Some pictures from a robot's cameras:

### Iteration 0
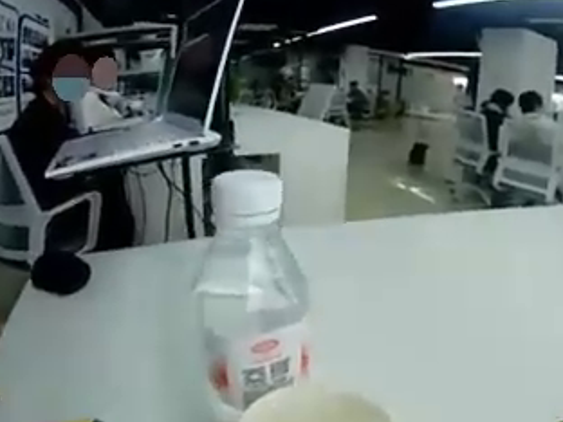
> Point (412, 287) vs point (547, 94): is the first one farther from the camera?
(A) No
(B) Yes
A
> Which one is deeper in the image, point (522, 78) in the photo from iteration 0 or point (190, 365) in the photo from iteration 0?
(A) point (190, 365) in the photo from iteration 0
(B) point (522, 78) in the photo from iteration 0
B
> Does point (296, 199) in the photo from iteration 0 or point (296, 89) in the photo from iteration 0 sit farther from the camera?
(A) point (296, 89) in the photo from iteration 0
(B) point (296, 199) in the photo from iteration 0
A

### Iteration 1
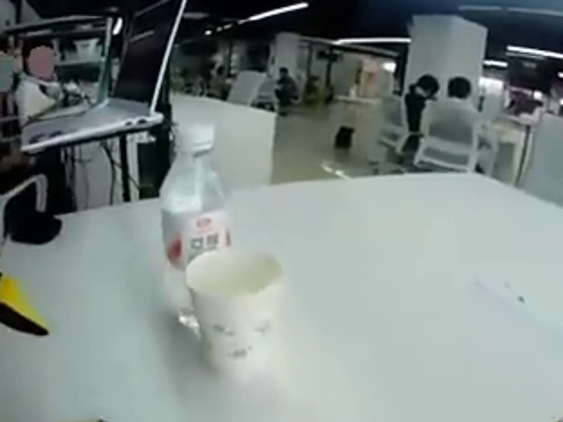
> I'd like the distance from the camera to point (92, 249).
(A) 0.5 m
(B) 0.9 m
A
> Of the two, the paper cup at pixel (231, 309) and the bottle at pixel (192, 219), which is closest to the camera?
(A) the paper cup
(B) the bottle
A

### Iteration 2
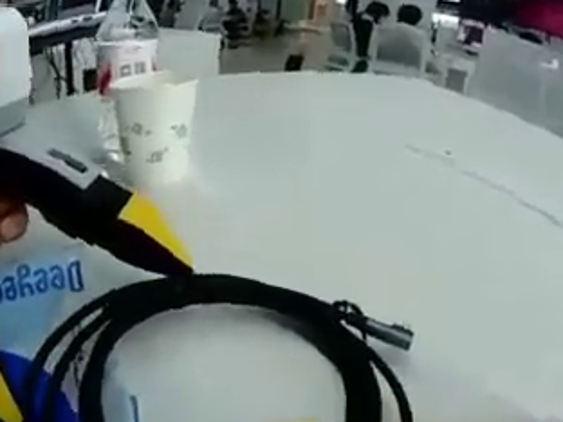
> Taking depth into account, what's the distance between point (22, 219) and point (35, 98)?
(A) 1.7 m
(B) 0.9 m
A
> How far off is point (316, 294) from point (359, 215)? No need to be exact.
0.1 m.
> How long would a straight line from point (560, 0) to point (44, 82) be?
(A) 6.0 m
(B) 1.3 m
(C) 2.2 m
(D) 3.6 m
D
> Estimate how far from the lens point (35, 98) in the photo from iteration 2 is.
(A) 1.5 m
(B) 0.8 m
A
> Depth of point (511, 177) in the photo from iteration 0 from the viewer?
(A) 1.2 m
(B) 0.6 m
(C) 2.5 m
C
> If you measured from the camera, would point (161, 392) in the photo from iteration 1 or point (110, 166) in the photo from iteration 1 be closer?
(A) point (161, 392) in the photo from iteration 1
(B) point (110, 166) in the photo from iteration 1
A
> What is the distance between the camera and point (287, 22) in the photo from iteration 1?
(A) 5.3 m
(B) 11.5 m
A
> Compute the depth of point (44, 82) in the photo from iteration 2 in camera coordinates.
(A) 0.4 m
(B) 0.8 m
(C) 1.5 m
C
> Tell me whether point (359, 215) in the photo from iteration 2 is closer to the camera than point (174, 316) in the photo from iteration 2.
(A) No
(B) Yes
A
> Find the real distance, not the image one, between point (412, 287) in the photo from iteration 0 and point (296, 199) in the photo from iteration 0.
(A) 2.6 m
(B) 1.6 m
B
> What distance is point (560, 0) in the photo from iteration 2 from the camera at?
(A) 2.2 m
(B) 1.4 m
A
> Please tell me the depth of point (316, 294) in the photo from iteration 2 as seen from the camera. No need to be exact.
0.2 m.
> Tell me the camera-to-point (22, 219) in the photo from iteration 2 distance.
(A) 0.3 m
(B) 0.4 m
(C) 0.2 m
C
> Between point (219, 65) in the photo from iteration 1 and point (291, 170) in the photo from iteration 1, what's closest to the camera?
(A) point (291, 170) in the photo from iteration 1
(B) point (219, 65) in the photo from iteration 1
A
